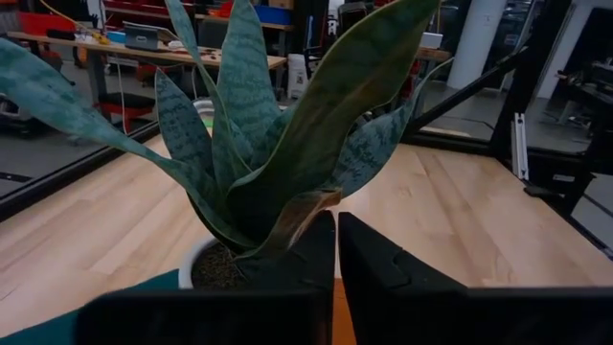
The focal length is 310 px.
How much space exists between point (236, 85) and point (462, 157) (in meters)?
0.656

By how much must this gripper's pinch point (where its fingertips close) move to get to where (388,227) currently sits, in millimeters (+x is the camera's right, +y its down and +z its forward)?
(92, 48, 288)

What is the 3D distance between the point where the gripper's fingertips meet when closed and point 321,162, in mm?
24

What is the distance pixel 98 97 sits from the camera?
9.338 feet

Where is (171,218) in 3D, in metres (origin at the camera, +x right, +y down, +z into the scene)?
(-0.159, 0.051, 0.359)

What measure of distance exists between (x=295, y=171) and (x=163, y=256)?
25.1cm

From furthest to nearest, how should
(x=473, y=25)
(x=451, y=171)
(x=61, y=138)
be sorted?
(x=473, y=25) > (x=61, y=138) > (x=451, y=171)

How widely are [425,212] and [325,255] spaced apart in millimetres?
408

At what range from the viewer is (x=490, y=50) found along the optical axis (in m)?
5.001

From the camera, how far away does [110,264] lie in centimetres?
28.8

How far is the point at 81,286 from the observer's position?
0.262m

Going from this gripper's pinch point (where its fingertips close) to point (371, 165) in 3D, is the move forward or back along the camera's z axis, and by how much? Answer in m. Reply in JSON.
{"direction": "forward", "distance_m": 0.027}

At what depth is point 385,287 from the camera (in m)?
0.061

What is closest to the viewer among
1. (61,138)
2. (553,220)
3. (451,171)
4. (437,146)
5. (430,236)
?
(430,236)

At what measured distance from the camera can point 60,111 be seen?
0.094 m

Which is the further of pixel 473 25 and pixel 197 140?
pixel 473 25

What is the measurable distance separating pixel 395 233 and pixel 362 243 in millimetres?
327

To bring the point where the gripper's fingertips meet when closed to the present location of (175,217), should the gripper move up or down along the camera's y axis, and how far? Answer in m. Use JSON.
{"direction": "down", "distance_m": 0.030}

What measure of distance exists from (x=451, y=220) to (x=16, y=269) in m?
0.484

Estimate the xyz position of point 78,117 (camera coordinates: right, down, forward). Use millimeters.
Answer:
(-72, -18, 96)

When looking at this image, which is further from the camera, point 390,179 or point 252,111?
point 390,179

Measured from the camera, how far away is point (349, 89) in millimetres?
96

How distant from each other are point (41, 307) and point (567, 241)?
0.599 metres

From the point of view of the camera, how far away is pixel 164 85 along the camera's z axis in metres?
0.129

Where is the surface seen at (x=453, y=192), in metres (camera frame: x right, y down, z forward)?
(0.243, 0.028, 0.518)

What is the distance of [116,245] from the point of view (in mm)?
310

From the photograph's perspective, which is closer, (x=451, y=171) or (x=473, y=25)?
(x=451, y=171)
